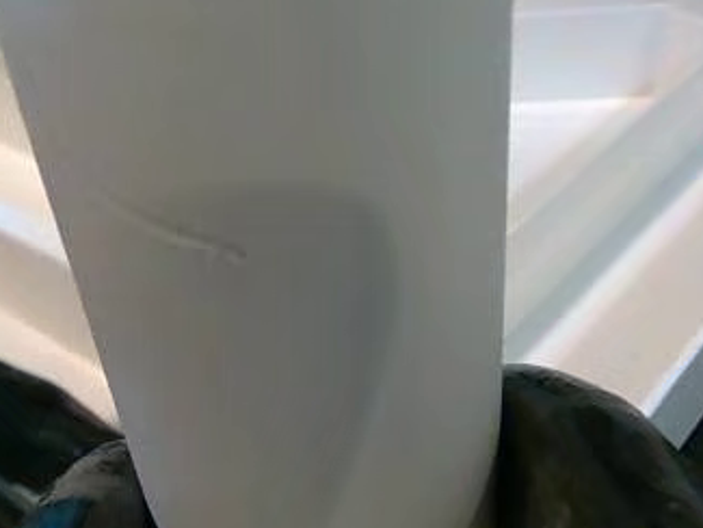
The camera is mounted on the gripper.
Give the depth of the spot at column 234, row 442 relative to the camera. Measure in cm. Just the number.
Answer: 6.8
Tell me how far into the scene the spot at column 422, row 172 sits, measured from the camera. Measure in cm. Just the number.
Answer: 6.5
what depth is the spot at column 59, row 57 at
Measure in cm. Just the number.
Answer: 6.0
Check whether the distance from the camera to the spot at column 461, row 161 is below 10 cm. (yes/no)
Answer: Yes.
